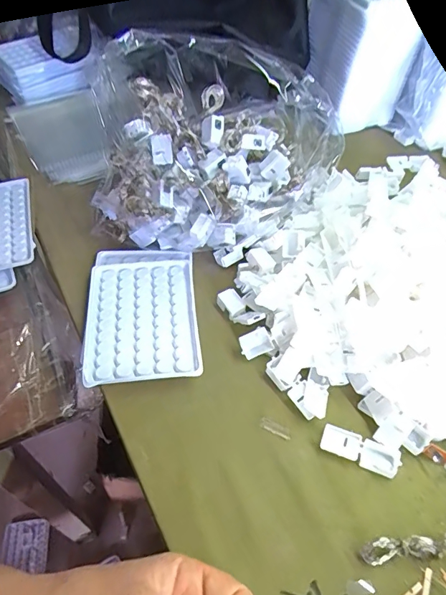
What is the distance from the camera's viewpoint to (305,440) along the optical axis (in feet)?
1.065

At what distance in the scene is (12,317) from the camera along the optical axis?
43.1 cm

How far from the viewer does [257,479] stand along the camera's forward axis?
307 mm

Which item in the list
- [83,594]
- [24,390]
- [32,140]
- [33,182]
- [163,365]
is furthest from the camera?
[32,140]

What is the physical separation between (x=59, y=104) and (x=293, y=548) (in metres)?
0.614

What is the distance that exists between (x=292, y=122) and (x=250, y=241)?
0.423ft

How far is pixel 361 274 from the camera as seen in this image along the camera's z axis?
36.8 cm

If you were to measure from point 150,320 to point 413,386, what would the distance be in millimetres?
220

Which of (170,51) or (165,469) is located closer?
(165,469)

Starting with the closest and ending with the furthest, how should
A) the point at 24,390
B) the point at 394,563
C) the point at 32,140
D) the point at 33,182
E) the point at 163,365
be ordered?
the point at 394,563 → the point at 163,365 → the point at 24,390 → the point at 33,182 → the point at 32,140

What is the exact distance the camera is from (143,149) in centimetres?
37.6

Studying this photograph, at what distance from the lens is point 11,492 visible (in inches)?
21.95

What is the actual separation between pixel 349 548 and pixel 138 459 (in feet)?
0.521

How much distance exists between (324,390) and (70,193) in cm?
35.1

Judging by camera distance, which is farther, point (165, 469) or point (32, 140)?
point (32, 140)

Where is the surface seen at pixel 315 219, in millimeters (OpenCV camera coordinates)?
(91, -77, 425)

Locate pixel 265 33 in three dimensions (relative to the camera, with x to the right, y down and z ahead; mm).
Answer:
(57, -355, 574)

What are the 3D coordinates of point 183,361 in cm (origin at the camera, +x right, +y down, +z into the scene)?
(-3.2, 5.2, 34.7)

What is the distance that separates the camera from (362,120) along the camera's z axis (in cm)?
58.4

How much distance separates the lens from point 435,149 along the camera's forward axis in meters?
0.562

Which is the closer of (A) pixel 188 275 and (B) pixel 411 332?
(B) pixel 411 332

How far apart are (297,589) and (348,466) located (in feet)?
0.289

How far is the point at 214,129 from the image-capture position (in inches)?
15.54
